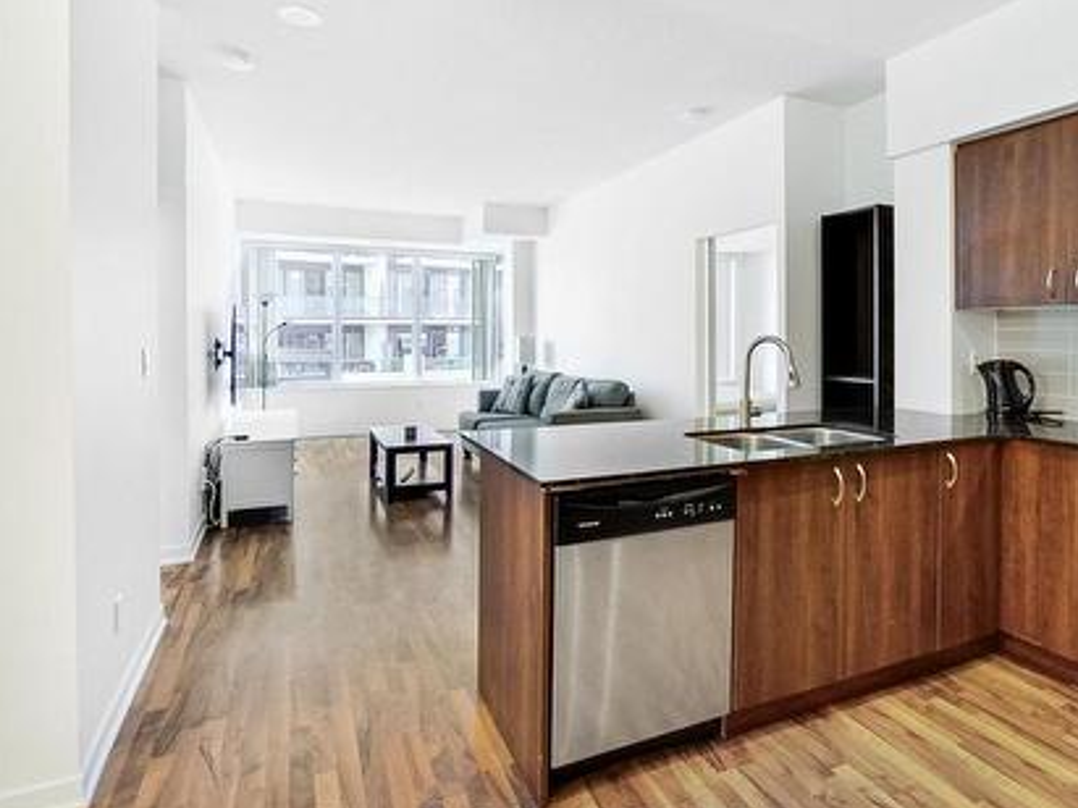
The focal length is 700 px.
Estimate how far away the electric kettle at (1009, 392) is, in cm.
336.7
